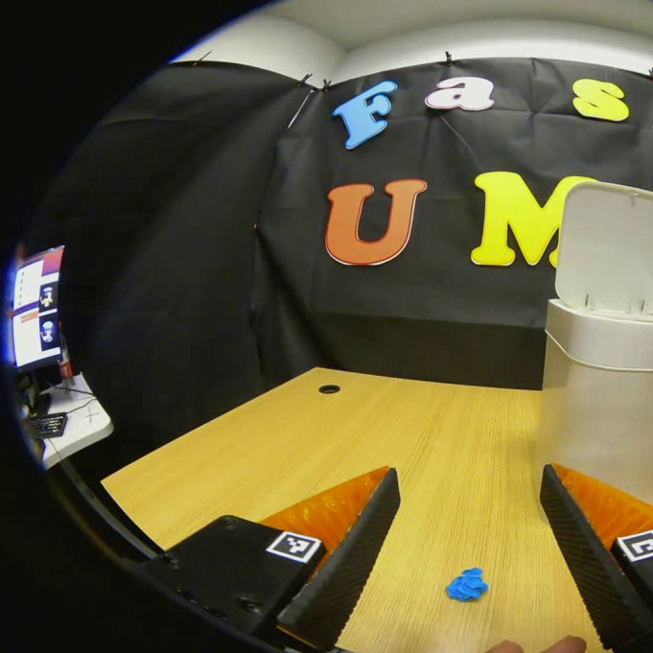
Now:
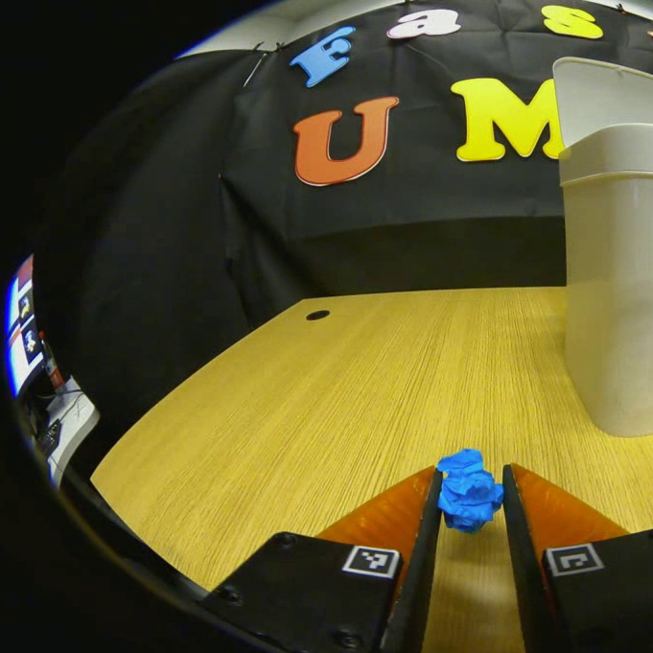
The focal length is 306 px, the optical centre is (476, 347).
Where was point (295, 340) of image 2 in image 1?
[308, 410]
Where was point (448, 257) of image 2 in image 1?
[452, 353]
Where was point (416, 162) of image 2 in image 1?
[434, 257]
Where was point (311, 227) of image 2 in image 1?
[334, 305]
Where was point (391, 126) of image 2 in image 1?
[417, 214]
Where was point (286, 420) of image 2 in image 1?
[294, 479]
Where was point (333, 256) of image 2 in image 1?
[350, 336]
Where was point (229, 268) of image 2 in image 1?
[254, 324]
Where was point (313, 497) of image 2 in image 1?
hidden
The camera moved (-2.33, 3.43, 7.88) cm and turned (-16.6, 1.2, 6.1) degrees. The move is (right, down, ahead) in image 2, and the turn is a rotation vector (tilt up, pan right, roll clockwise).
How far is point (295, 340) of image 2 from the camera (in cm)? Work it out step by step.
Same point in image 1: (308, 410)
Lens distortion: too large to triangulate
Estimated depth ≈ 46.8 cm
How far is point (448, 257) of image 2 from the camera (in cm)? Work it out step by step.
Same point in image 1: (452, 353)
Lens distortion: too large to triangulate
Estimated depth ≈ 66.3 cm
